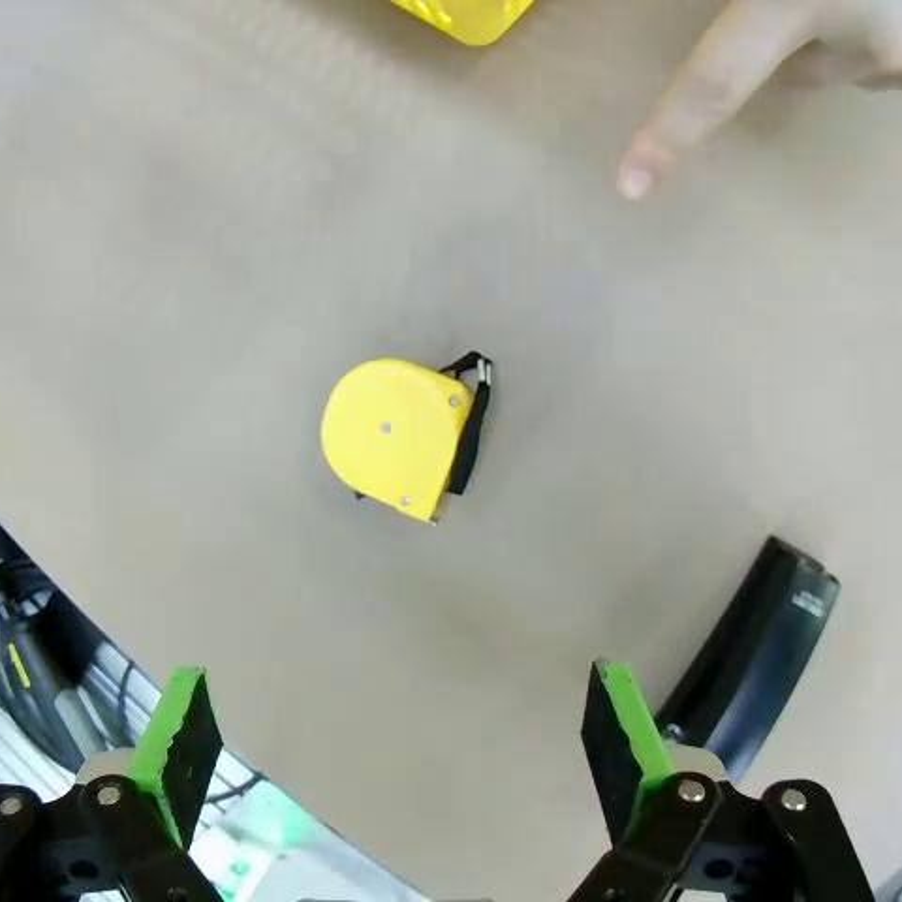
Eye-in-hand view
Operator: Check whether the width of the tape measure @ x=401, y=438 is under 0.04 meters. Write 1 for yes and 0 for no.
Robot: 0
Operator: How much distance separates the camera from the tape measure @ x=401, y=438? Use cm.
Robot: Approximately 27.4 centimeters
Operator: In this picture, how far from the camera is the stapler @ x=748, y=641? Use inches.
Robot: Approximately 9.8 inches
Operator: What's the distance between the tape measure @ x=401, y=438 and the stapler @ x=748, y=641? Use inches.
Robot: Approximately 6.6 inches
